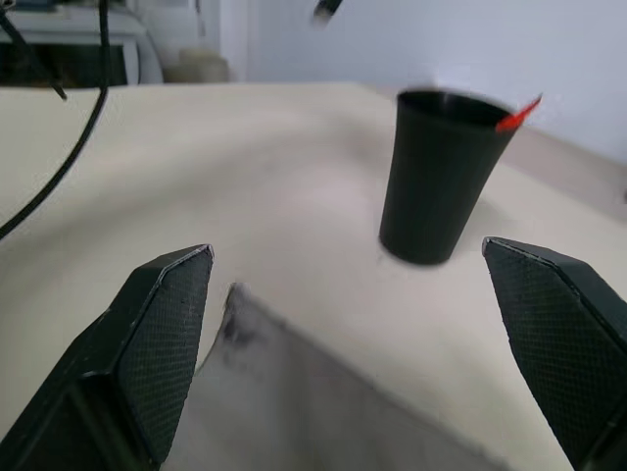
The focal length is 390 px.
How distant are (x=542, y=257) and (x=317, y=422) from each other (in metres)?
0.13

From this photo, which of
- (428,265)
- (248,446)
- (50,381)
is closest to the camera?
(50,381)

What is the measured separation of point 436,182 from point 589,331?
0.631 feet

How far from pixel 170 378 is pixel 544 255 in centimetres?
7.9

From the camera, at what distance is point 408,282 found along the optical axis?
0.911 ft

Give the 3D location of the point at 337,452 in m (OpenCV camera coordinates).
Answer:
(0.012, 0.092, 0.162)

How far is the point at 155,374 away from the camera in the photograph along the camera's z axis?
66 mm

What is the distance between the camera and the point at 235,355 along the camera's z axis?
0.20m

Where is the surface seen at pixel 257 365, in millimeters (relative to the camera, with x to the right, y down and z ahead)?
(-26, 65, 191)

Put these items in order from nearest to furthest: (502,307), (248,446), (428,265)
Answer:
(502,307)
(248,446)
(428,265)

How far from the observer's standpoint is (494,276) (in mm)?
97

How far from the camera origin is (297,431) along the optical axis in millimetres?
168

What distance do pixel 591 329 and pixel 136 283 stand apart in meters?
0.08

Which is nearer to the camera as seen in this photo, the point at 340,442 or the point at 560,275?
the point at 560,275

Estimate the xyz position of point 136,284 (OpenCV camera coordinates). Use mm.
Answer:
(-32, 9, 71)

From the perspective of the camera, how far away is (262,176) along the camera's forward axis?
0.39 metres

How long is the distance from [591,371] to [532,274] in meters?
0.02

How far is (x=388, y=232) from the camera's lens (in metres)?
0.29

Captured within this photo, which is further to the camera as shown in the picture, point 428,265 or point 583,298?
point 428,265

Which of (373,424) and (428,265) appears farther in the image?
(428,265)

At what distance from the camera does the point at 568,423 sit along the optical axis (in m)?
0.07

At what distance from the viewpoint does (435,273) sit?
288mm
